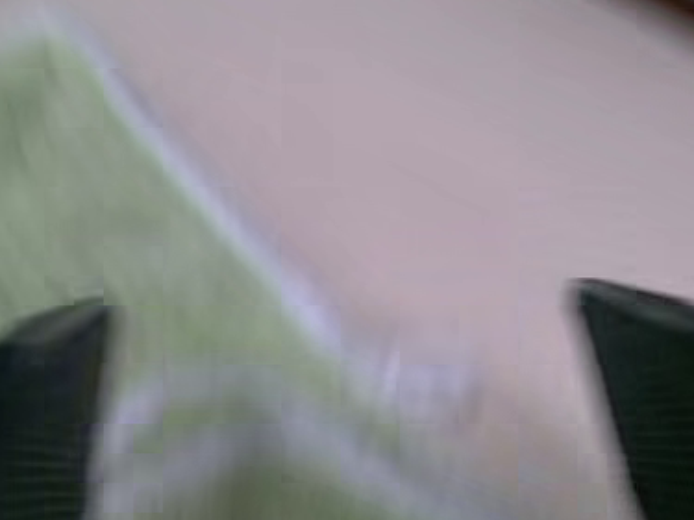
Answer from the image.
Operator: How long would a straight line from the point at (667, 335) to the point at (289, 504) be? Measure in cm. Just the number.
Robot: 9.7
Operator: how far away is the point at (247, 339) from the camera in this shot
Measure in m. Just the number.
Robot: 0.190
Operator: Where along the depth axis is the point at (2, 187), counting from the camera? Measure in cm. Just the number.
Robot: 22.0
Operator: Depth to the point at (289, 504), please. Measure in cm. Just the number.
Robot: 15.6
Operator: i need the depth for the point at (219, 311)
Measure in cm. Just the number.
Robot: 19.5
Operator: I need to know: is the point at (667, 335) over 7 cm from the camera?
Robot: yep
